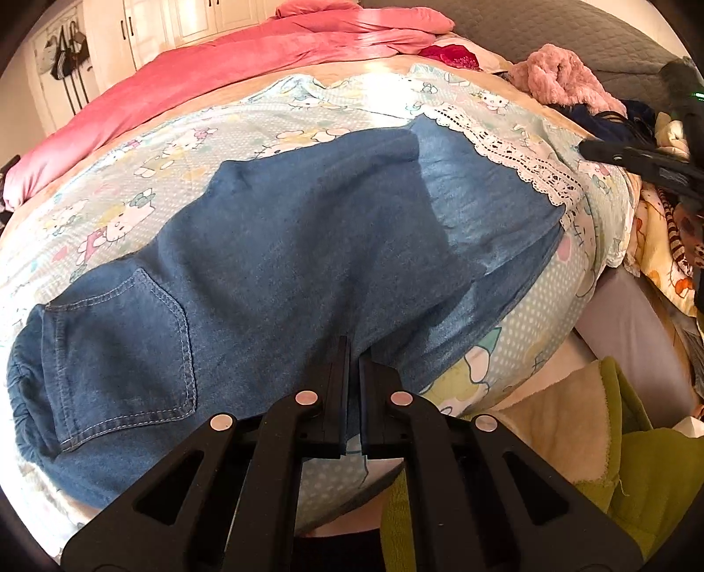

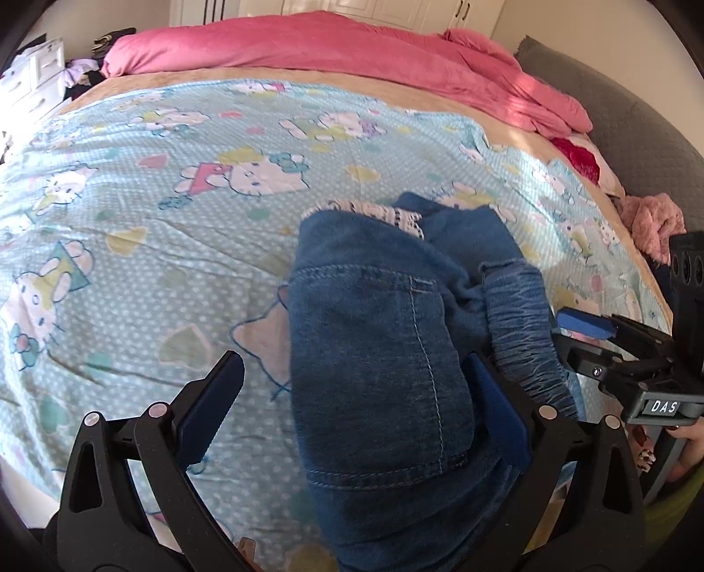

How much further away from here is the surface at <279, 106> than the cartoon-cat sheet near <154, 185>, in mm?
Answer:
129
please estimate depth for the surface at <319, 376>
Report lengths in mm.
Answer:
102
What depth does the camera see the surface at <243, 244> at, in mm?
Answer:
170
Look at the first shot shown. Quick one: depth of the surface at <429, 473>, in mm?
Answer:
48
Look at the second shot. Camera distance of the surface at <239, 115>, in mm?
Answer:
279
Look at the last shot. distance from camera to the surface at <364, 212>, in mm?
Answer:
160
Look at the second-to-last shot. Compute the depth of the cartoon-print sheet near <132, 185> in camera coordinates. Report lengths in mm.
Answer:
251
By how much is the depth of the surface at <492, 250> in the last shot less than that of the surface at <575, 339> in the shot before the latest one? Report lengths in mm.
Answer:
413
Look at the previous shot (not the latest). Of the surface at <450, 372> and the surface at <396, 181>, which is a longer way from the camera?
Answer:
surface at <396, 181>
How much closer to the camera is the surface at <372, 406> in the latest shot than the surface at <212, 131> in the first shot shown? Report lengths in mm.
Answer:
222
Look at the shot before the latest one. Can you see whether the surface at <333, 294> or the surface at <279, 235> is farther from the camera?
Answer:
surface at <279, 235>
